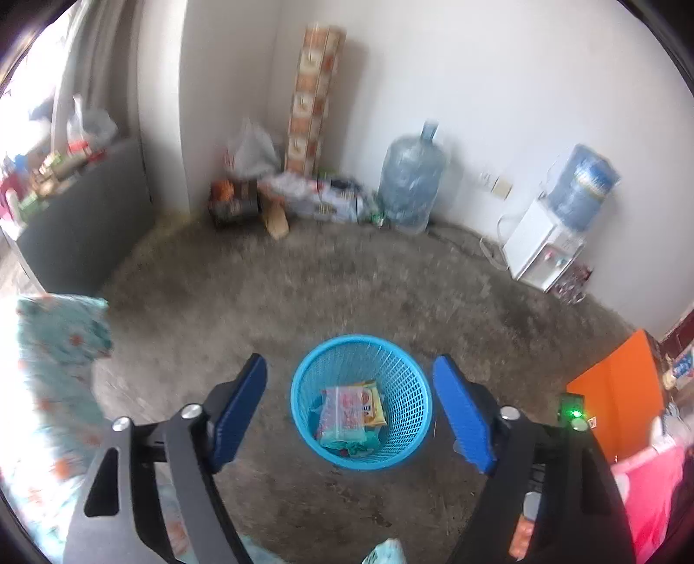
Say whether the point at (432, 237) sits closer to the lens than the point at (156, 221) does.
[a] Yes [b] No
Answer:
[b] No
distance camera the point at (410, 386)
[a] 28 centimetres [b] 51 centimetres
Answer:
[b] 51 centimetres
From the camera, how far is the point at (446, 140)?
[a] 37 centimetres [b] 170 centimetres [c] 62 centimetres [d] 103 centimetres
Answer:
[d] 103 centimetres
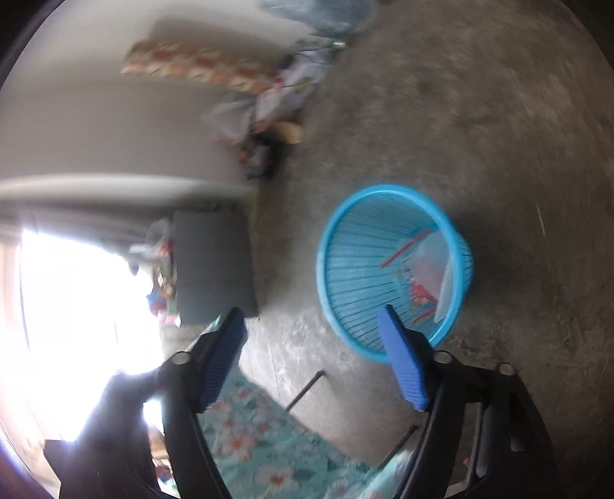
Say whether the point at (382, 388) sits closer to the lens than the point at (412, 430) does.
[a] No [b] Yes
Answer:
[a] No
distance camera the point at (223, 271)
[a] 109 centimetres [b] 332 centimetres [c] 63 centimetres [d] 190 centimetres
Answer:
[a] 109 centimetres
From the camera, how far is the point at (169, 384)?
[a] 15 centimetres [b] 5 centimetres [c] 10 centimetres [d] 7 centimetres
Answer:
[d] 7 centimetres
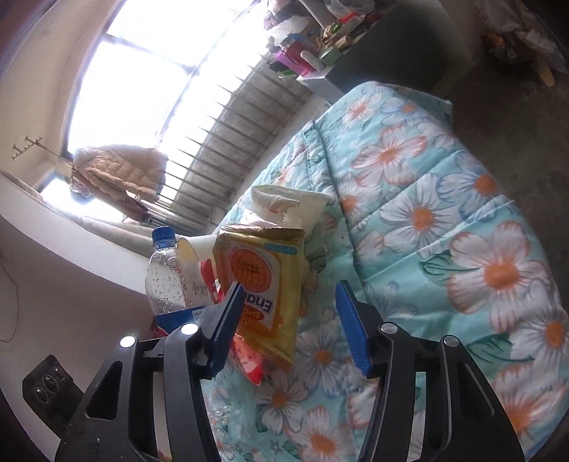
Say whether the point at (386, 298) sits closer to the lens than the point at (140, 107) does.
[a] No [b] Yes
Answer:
[b] Yes
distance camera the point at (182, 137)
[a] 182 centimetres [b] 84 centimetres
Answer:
[a] 182 centimetres
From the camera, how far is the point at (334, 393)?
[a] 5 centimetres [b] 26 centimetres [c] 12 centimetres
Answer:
[c] 12 centimetres
